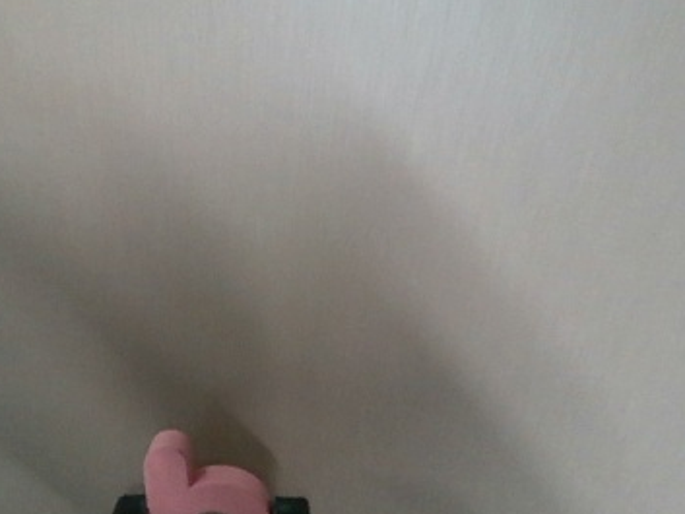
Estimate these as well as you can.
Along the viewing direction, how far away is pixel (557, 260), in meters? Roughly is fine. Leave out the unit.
0.16

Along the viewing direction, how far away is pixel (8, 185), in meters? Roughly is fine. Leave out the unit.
0.15

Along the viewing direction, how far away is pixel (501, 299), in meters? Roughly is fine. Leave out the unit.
0.16

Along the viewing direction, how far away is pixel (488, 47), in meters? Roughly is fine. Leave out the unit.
0.15

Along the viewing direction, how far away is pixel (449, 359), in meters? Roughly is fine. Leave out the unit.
0.16

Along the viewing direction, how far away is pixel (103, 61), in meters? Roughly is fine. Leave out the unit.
0.14

